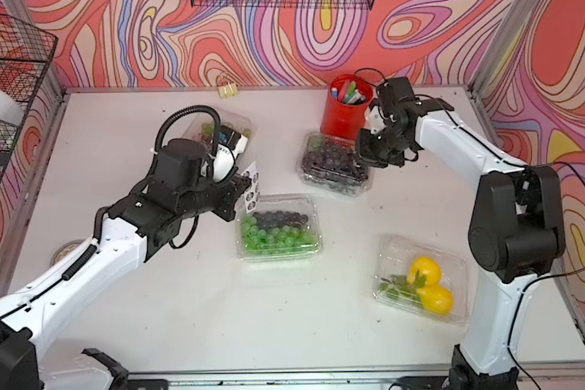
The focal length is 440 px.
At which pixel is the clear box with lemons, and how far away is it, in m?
(406, 278), 0.849 m
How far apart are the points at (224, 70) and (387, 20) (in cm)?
44.7
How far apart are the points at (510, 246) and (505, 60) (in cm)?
77.2
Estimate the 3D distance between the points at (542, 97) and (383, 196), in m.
0.43
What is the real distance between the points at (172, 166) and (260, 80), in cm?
69.5
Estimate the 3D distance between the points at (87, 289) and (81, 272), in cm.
1.9
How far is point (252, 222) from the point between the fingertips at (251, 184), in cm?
15.3
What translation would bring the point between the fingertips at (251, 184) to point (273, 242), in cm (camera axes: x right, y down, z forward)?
4.5, 12.7, 7.8
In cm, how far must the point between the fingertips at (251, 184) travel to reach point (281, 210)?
18.3
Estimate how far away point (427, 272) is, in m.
0.85
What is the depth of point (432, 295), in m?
0.83
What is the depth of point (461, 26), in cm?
112.3
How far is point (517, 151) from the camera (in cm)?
109.3
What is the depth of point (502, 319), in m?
0.59
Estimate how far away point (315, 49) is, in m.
1.18
